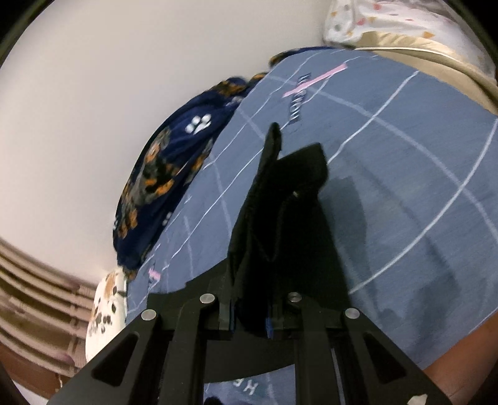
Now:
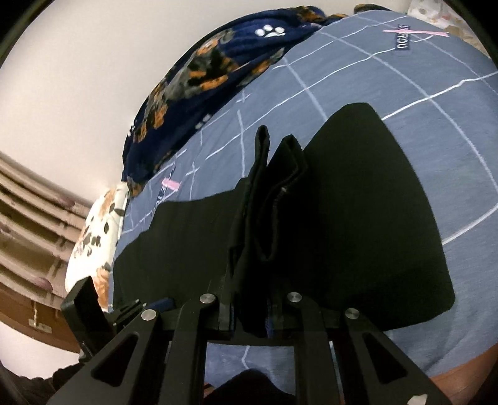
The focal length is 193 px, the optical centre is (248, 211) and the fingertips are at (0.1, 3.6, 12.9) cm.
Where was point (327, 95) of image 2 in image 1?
[233, 202]
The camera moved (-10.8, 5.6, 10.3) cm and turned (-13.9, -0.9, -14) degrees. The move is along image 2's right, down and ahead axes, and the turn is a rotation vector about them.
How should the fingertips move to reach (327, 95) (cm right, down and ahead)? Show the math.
Same point in image 1: (233, 202)
Lens distortion: too large to triangulate
Depth by eye ~ 19.9 cm
Right of the camera ~ 10.2 cm
Down from the camera ~ -15.0 cm
From the fingertips = (right, down, depth) - fingertips = (10.2, -15.0, 19.9) - (0.1, 3.6, 12.9) = (10.1, -18.6, 7.0) cm
Between the fingers? no
